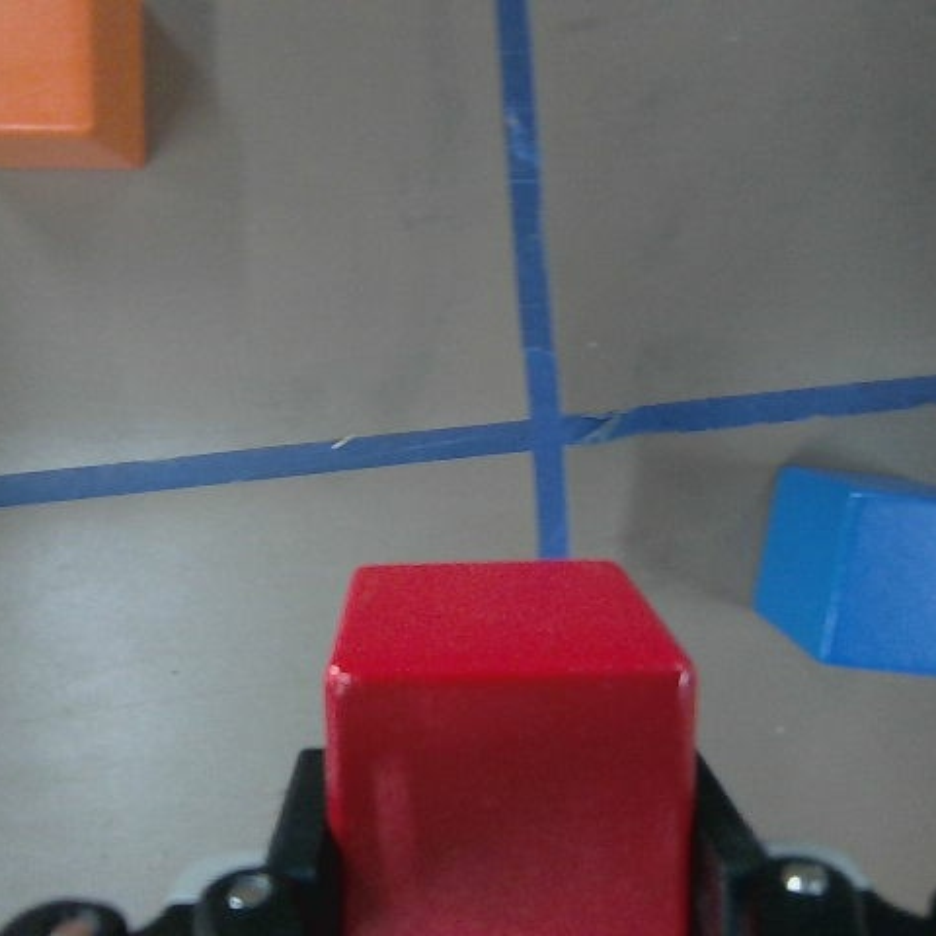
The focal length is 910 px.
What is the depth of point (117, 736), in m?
0.294
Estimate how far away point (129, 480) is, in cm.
28.2
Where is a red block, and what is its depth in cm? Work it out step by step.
Pixel: (509, 701)
Edges: (328, 748), (693, 748)
Size in the image = 693 - 328 = 365 px
Actual size ≈ 5.1 cm
Depth = focal length · actual size / size in the image = 910 · 5.1 / 365 = 12.7 cm
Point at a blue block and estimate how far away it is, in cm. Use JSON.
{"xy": [886, 574], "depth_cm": 24.3}
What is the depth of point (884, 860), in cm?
31.0
